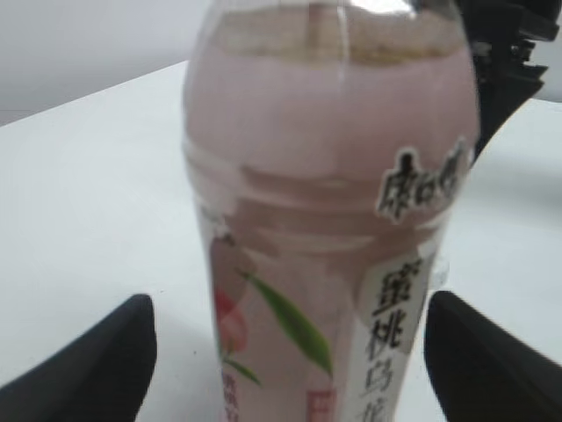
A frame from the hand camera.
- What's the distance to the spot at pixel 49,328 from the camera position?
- It's roughly 0.219 metres from the lens.
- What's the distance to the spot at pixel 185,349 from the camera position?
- It's roughly 0.216 metres from the lens.
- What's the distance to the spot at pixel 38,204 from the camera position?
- It's roughly 0.292 metres from the lens.
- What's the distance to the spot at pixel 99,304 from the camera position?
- It's roughly 0.234 metres from the lens.
